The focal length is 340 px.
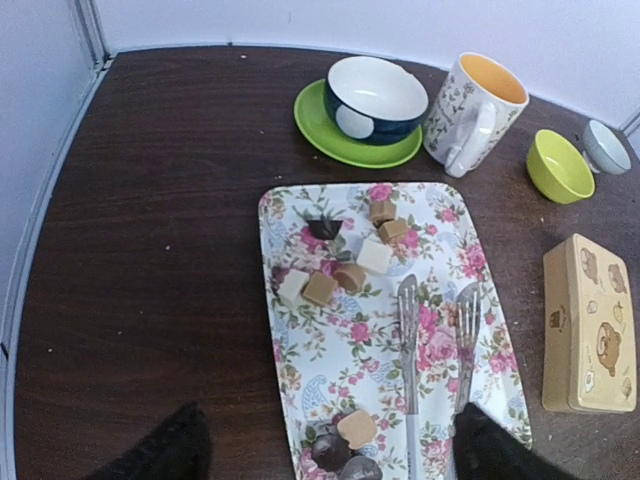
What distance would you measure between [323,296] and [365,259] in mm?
50

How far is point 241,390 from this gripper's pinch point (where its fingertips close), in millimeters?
170

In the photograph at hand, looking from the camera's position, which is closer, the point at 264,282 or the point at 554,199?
the point at 264,282

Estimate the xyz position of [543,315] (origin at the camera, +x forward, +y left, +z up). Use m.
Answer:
(0.318, -0.239, -0.074)

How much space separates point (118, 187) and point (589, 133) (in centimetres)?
68.2

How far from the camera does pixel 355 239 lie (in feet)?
1.018

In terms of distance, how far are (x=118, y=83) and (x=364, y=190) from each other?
0.360 m

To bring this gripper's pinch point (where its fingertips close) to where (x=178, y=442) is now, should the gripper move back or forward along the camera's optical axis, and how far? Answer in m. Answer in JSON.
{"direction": "back", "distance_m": 0.020}

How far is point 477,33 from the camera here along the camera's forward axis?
0.444 meters

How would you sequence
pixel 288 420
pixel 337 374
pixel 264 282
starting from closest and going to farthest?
pixel 288 420, pixel 337 374, pixel 264 282

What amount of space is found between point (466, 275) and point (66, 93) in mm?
554

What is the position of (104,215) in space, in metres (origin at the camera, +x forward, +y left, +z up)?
(0.276, 0.218, 0.032)

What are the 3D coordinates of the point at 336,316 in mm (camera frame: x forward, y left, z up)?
(275, -6, -56)

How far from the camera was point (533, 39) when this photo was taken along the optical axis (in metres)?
0.441

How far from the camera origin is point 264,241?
0.919ft

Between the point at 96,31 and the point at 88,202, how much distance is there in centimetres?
31.5

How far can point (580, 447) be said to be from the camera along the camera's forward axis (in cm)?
25.6

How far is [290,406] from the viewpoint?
0.231 m

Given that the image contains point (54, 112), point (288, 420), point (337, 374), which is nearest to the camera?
point (288, 420)

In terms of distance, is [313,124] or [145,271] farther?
[313,124]

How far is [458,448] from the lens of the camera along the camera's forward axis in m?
0.089

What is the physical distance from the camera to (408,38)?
46.2 cm

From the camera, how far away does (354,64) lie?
1.113 ft

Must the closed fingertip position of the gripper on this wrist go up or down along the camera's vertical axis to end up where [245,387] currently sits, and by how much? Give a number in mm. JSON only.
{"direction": "down", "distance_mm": 54}

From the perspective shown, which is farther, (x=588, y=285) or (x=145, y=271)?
(x=588, y=285)

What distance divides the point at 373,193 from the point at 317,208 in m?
0.059

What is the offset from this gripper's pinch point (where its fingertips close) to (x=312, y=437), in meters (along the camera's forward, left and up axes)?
(0.137, 0.014, -0.091)
